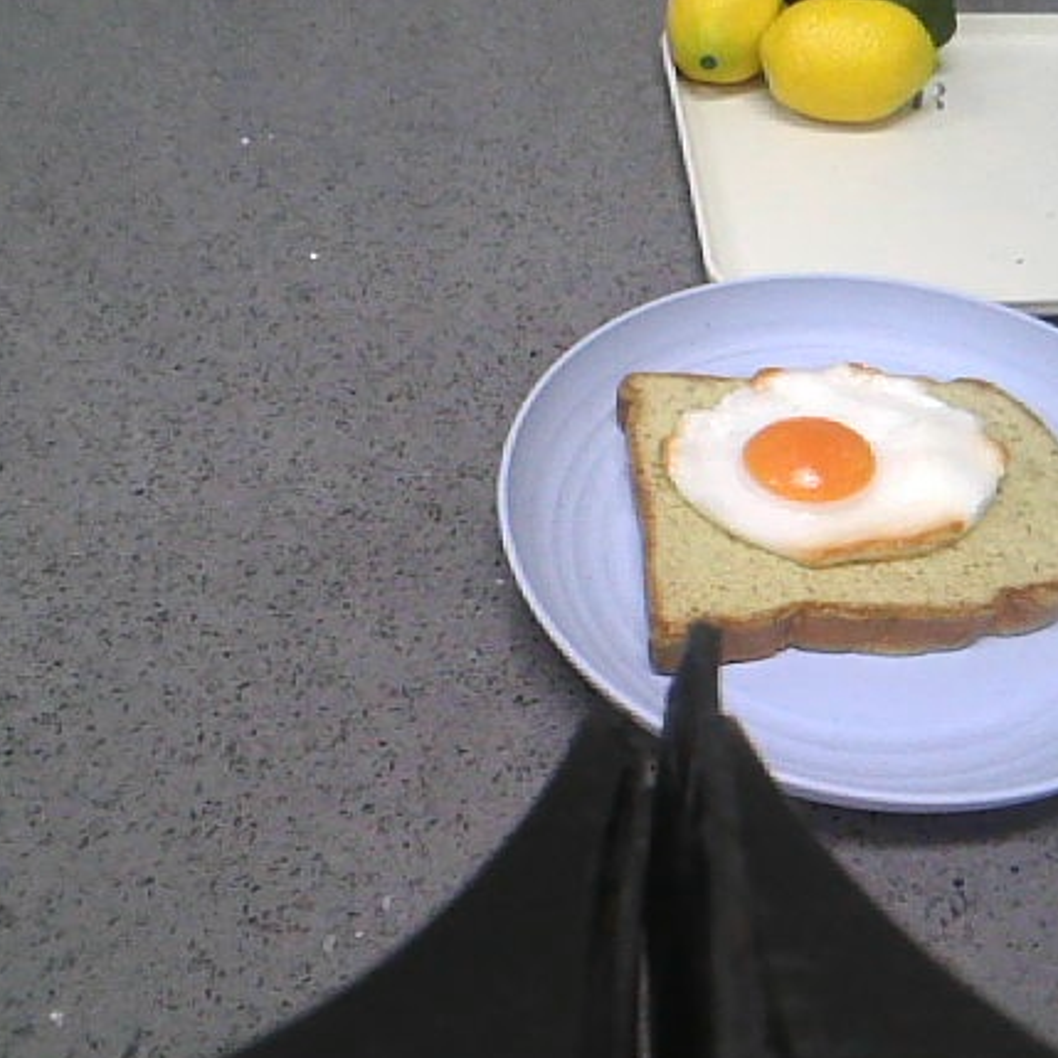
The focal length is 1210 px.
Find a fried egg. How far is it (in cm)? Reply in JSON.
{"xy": [844, 462], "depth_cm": 37.0}
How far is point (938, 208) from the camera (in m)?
0.542
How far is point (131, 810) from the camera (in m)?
0.317
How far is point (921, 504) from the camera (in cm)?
36.2
